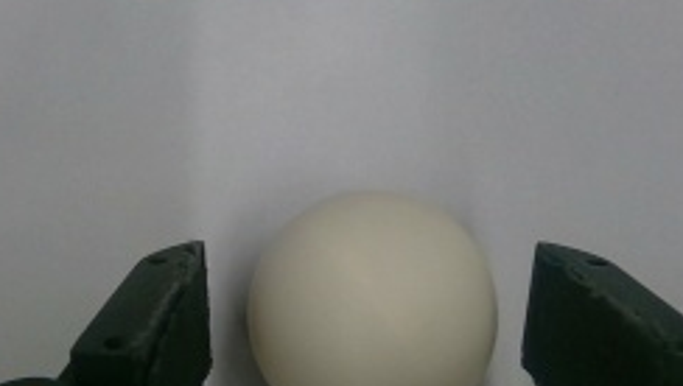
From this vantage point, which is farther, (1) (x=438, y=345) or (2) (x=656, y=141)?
(2) (x=656, y=141)

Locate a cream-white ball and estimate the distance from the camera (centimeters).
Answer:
[370, 317], 8.1 centimeters

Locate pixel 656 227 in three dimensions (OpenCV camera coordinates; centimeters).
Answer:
(6.6, 0.8, 12.9)

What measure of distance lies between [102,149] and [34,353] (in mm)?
43

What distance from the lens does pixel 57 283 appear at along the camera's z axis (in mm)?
117

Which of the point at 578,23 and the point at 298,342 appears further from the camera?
the point at 578,23

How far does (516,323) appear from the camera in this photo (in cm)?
12.3

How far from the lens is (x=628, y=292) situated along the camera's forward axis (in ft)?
0.26

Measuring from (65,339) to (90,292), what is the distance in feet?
0.03

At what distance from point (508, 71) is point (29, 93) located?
0.10 meters

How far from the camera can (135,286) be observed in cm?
7.7

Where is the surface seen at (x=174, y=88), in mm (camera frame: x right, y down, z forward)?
(-34, -21, 127)

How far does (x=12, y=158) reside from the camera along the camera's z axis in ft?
0.40

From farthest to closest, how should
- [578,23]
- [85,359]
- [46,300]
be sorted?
1. [578,23]
2. [46,300]
3. [85,359]

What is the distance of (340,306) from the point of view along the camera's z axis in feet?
0.27

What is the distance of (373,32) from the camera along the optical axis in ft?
0.43

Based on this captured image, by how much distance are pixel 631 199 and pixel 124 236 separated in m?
0.10

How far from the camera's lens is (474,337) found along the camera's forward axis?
0.09 m
